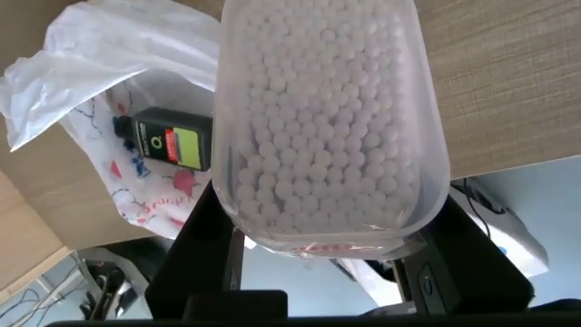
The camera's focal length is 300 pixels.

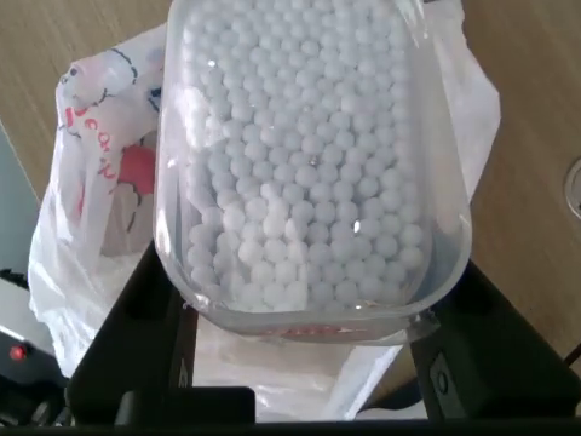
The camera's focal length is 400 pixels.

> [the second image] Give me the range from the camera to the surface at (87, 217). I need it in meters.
around 0.244 meters
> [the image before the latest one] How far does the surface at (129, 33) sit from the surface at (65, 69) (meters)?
around 0.068 meters
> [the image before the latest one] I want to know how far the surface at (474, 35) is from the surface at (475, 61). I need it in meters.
around 0.023 meters
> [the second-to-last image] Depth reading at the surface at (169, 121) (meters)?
around 0.378 meters
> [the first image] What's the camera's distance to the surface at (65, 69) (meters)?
around 0.274 meters
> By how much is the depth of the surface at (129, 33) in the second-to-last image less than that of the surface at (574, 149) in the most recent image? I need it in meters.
0.065 meters
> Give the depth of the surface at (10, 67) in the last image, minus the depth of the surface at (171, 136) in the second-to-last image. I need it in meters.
-0.072 meters
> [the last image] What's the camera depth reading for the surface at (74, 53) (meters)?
around 0.314 meters
